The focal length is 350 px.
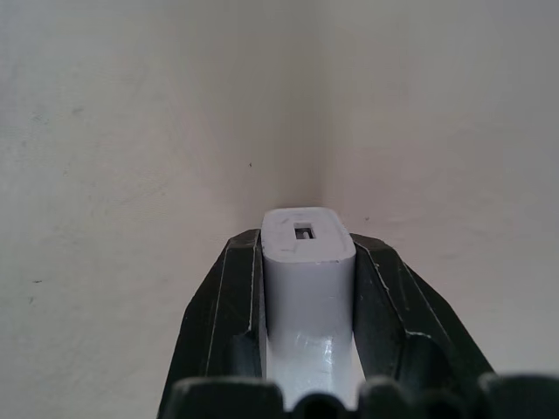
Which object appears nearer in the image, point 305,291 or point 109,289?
point 305,291

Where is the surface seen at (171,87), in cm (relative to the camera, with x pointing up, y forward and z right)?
(3.5, 9.9, -3.0)

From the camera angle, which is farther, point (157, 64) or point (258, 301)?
point (157, 64)

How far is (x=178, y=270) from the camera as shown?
0.390ft

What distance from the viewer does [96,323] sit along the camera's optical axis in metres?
0.13

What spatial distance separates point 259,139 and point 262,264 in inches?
1.65

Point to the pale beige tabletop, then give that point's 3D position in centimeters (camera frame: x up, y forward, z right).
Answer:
(131, 130), at (2.4, 10.3, -4.3)

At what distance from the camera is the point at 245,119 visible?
102mm

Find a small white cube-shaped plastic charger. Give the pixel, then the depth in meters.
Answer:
(307, 262), 0.077 meters

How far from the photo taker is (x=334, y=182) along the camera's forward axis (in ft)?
0.36

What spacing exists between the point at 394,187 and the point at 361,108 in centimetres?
2.8

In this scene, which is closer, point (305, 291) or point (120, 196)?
point (305, 291)

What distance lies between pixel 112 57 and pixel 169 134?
0.03 meters

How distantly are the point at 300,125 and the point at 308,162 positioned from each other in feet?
0.04

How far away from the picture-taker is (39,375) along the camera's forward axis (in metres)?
0.14

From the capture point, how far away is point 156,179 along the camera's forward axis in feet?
0.35

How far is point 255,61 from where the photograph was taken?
0.10 metres

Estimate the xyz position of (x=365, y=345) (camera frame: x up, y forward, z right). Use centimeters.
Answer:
(-3.1, 7.8, 2.1)

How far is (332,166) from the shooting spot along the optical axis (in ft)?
0.35
